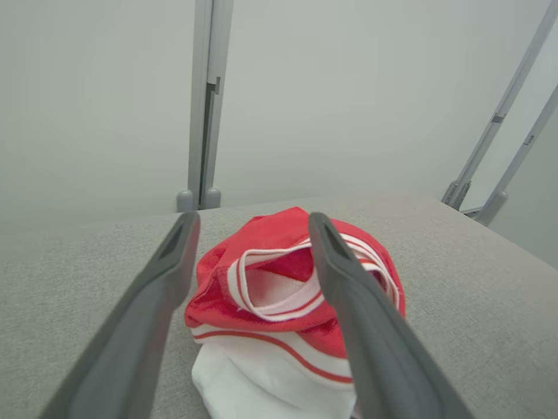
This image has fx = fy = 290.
the point at column 518, row 107 distance to camera - 90.9 cm
relative depth the point at column 528, row 400 wrt the point at column 333, row 264 - 16.8 cm
line length the point at column 249, row 19 to the point at column 474, row 226 - 57.3 cm
the point at column 474, row 226 camera range - 53.4 cm
viewer distance to the point at column 512, row 290 - 38.3 cm
